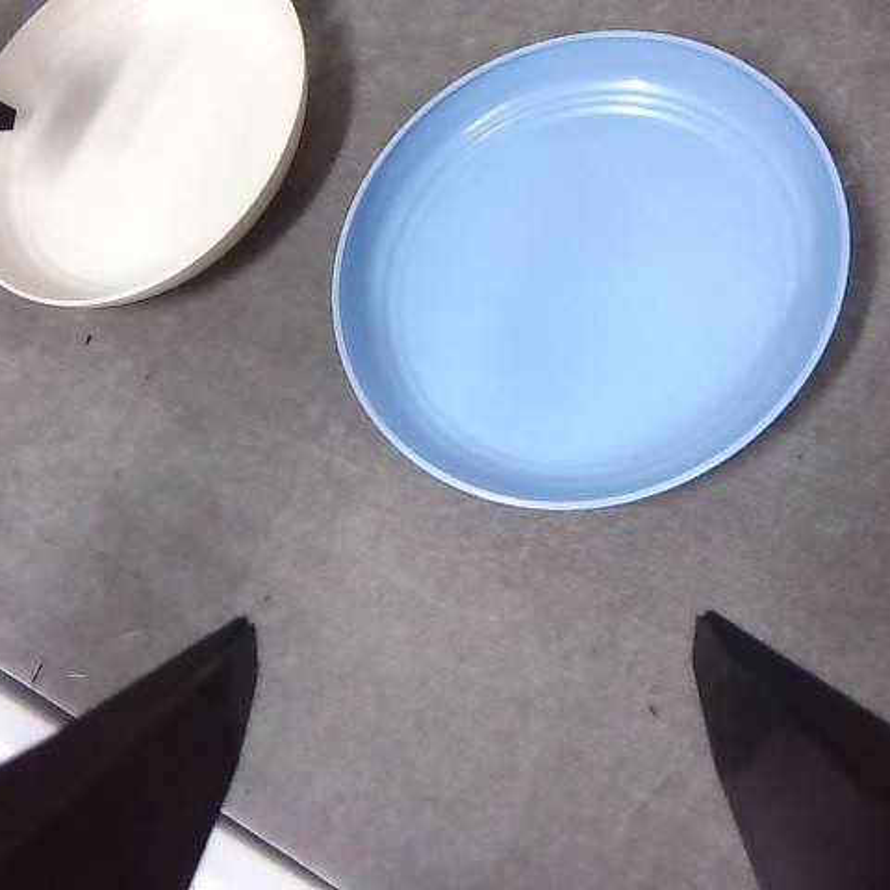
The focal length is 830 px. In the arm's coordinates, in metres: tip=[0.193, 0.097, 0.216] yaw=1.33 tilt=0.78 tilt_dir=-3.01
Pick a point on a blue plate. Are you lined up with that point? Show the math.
Blue plate: pixel (592, 269)
Spot straight below the gripper: (653, 702)
Error right in the picture ≈ -0.012 m
Error up in the picture ≈ 0.170 m
Picture right, in the arm's axes = (cos(yaw), sin(yaw)) = (cos(1.33), sin(1.33)) = (0.238, 0.971)
Picture up, in the arm's axes = (-sin(yaw), cos(yaw)) = (-0.971, 0.238)
Move = error right · picture right + error up · picture up = -0.012 · (0.238, 0.971) + 0.170 · (-0.971, 0.238) = (-0.168, 0.029) m
New position = tip + move = (0.193, 0.097) + (-0.168, 0.029) = (0.025, 0.126) m
Distance to move = √((-0.168)² + 0.029²) = 0.170 m
Lined up (within 0.02 m)? 0.170 ≥ 0.02, so no
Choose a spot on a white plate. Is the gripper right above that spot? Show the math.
White plate: pixel (136, 149)
Spot straight below the gripper: (653, 702)
Error right in the picture ≈ -0.239 m
Error up in the picture ≈ 0.268 m
Picture right, in the arm's axes = (cos(yaw), sin(yaw)) = (cos(1.33), sin(1.33)) = (0.238, 0.971)
Picture up, in the arm's axes = (-sin(yaw), cos(yaw)) = (-0.971, 0.238)
Move = error right · picture right + error up · picture up = -0.239 · (0.238, 0.971) + 0.268 · (-0.971, 0.238) = (-0.317, -0.168) m
New position = tip + move = (0.193, 0.097) + (-0.317, -0.168) = (-0.124, -0.071) m
Distance to move = √((-0.317)² + (-0.168)²) = 0.359 m
Lined up (within 0.02 m)? 0.359 ≥ 0.02, so no
